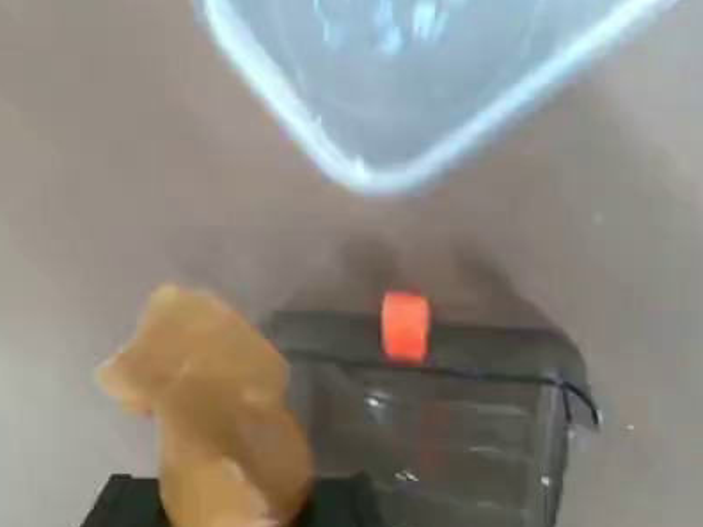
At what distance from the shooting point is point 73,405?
0.335 m

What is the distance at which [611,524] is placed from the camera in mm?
286

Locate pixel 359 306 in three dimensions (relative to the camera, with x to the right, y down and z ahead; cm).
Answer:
(0.3, 1.7, 27.8)

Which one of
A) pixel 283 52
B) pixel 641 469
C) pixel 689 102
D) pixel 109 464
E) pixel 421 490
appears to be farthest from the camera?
pixel 109 464

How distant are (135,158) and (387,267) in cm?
11.2

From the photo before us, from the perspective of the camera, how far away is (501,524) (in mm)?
296

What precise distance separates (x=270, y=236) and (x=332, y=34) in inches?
3.19

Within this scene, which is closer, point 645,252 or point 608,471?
point 645,252

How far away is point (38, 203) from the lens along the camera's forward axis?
0.296 meters

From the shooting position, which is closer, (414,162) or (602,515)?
(414,162)

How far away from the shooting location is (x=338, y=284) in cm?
27.6

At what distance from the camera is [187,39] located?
0.255 m

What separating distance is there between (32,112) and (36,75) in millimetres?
16

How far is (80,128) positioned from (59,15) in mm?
44

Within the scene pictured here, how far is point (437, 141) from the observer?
24.6 cm

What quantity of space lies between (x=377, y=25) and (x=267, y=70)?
0.139ft

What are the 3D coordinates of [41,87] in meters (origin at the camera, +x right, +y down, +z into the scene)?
(-0.129, -0.073, 0.276)

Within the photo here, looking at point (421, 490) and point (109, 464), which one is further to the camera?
point (109, 464)

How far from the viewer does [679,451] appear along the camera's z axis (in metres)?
0.268

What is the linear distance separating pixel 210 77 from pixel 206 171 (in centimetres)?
3.7

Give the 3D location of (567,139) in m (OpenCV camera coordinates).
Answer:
(0.071, -0.041, 0.238)

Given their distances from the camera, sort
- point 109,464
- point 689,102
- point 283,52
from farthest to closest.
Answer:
point 109,464 > point 283,52 > point 689,102

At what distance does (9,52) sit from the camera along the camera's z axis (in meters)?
0.274
